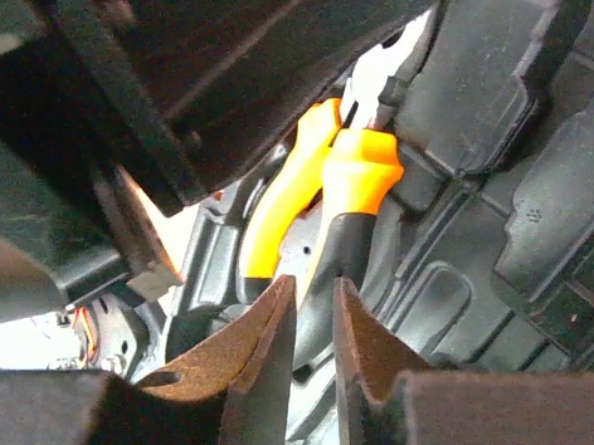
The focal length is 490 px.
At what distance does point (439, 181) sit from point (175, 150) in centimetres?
8.3

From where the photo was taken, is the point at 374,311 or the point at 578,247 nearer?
the point at 578,247

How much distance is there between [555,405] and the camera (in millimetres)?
31

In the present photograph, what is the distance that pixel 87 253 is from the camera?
7.8 cm

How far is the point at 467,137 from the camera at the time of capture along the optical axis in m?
0.124

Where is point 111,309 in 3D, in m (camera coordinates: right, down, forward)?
(-0.120, 0.057, 0.326)

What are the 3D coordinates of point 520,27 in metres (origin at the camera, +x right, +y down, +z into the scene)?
(0.053, -0.046, 0.112)

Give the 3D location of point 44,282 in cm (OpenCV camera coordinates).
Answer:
(-16.2, 3.9, 32.6)

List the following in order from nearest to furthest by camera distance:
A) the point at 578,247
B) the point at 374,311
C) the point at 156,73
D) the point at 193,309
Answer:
the point at 156,73 → the point at 578,247 → the point at 374,311 → the point at 193,309

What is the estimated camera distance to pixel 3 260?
31.0cm

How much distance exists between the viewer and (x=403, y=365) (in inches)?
3.17

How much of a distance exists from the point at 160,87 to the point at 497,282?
9.3cm

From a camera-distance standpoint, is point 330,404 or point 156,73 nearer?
point 156,73

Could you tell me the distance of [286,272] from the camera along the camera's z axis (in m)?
0.182

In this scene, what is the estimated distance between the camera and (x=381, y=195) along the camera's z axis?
0.473 ft

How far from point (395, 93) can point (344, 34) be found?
31 millimetres

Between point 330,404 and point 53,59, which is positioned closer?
point 53,59

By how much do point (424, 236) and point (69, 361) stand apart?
0.327 m

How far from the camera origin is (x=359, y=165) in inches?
5.39

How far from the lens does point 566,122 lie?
107 millimetres

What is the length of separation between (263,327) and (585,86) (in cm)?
9.9

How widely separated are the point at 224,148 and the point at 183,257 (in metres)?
0.107

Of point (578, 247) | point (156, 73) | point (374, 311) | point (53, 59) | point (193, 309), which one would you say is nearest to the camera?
point (53, 59)
